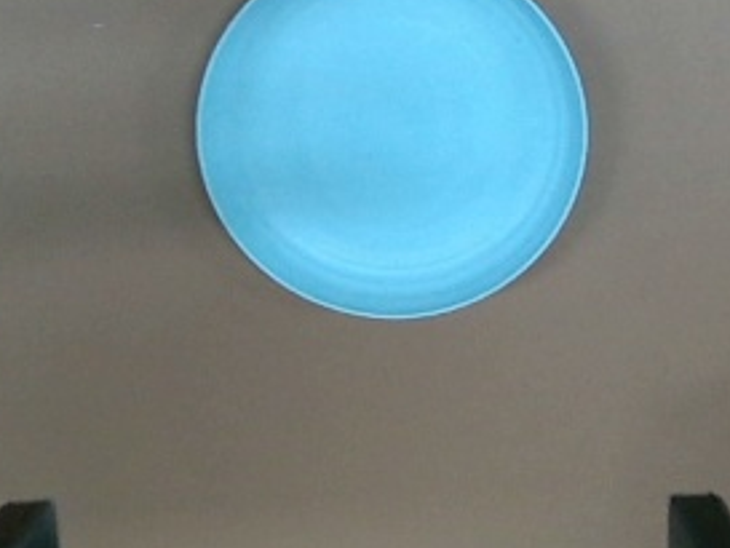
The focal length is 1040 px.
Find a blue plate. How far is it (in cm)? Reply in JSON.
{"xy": [391, 102], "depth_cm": 54.7}
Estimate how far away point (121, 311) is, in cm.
58.0
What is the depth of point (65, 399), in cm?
59.4
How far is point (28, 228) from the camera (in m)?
0.568
